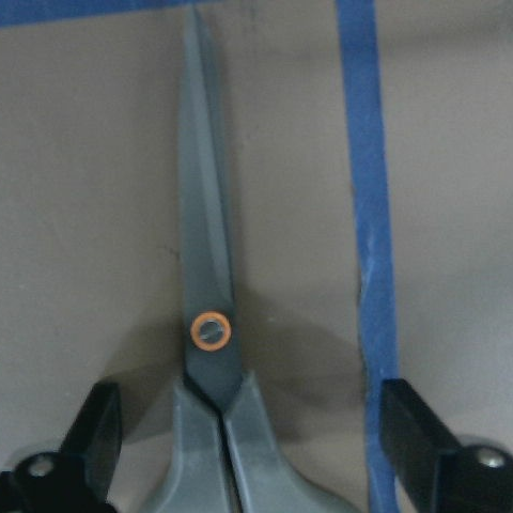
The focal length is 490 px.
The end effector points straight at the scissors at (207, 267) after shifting 1.3 centimeters to the left and 5.8 centimeters up.
